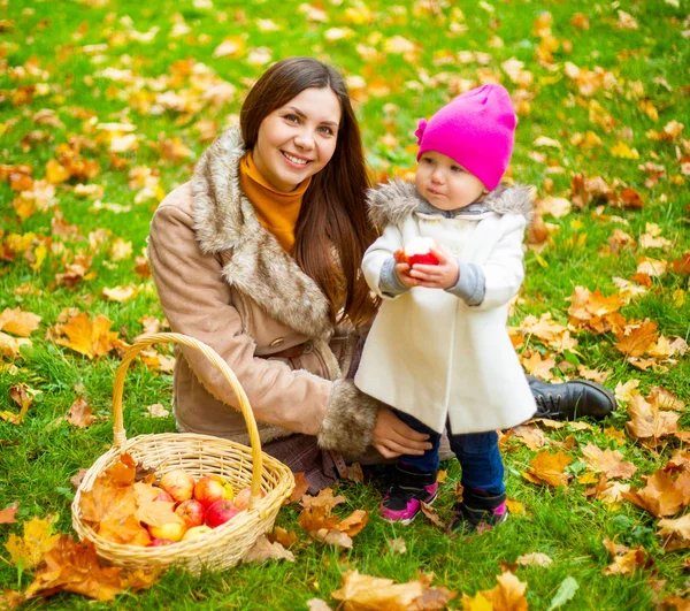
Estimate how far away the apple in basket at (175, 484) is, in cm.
225.0
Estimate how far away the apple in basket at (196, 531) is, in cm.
205.7
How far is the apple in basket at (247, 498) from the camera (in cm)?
224.6
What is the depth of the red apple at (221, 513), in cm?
213.5
